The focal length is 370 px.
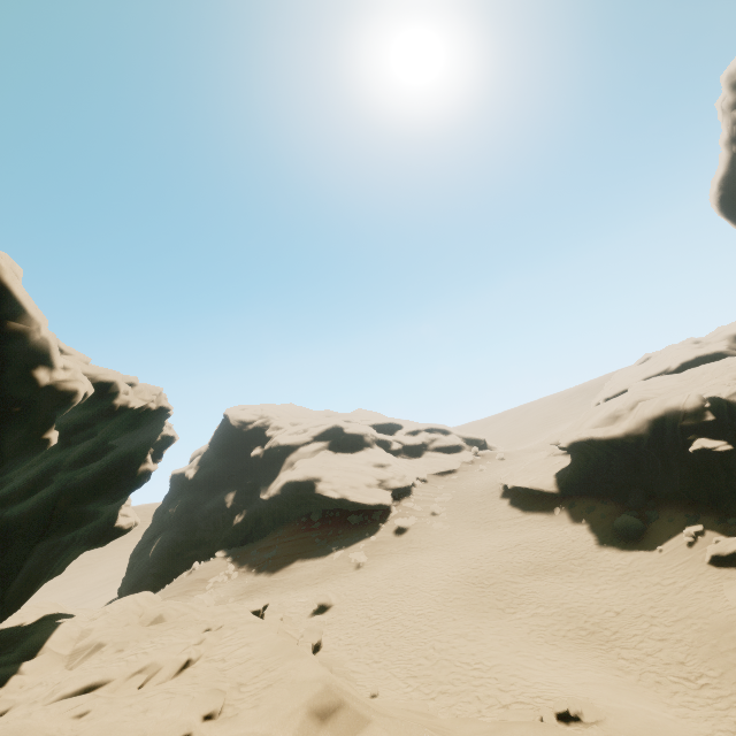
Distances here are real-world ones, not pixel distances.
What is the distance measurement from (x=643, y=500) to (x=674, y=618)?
30.7 feet

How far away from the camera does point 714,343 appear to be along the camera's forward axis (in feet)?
120

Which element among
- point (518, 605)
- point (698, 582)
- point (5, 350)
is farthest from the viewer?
point (518, 605)

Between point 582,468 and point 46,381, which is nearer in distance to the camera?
point 46,381

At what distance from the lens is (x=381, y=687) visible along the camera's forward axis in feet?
49.6

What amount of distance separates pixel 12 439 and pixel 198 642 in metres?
7.72

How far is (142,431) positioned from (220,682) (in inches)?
402

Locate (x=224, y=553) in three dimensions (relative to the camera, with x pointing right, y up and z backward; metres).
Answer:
(-15.95, -20.69, -41.00)

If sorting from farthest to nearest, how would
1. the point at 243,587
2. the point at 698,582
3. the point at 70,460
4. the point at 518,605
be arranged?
the point at 243,587, the point at 518,605, the point at 698,582, the point at 70,460

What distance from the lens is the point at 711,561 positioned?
17.1 metres

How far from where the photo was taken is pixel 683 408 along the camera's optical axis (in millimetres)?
21797

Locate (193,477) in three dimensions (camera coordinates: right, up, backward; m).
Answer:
(-26.51, -16.71, -56.00)

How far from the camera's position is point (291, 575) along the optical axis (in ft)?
106

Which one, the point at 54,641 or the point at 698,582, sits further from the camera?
the point at 698,582

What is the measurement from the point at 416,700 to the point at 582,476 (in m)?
21.4

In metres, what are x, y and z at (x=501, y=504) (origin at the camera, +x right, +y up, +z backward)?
(12.34, -12.56, -33.91)

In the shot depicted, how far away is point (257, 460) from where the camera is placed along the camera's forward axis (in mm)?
51656

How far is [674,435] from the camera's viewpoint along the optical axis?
2195 cm

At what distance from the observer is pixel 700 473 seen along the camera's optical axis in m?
20.3

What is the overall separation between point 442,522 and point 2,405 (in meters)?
33.7

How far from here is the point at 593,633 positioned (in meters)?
16.3

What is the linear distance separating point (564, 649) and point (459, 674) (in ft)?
15.8

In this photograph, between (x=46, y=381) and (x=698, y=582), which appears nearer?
(x=46, y=381)
